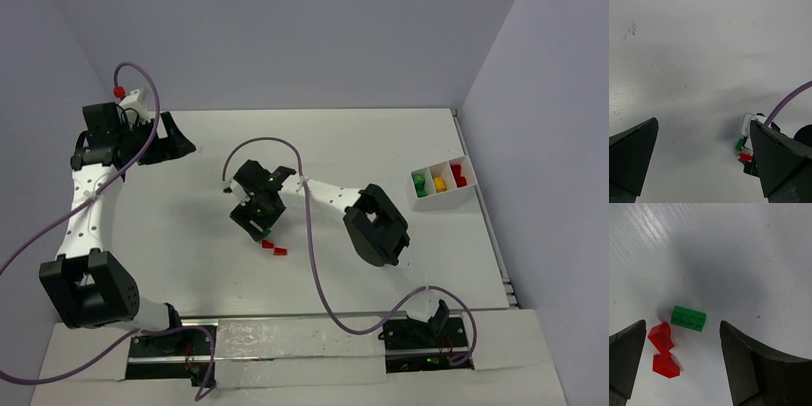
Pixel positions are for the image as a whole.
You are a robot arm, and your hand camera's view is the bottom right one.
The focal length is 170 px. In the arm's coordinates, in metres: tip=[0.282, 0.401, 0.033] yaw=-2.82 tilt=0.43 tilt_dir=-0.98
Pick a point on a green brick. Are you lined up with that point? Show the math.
Green brick: at (688, 318)
Where the gripper would land: (683, 319)
Gap right in the picture ≈ 0.004 m
Gap up in the picture ≈ 0.000 m
Picture right, in the arm's axes = (cos(yaw), sin(yaw)) = (cos(-2.82), sin(-2.82)) = (-0.949, -0.316)
Picture up, in the arm's axes = (-sin(yaw), cos(yaw)) = (0.316, -0.949)
Move = gap right × picture right + gap up × picture up = 0.004 × (-0.949, -0.316) + 0.000 × (0.316, -0.949) = (-0.004, -0.001) m
Goal = tip + move = (0.282, 0.401) + (-0.004, -0.001) = (0.278, 0.400) m
Length of the move = √((-0.004)² + (-0.001)²) = 0.004 m
Lined up (within 0.02 m)? 0.004 < 0.02, so yes
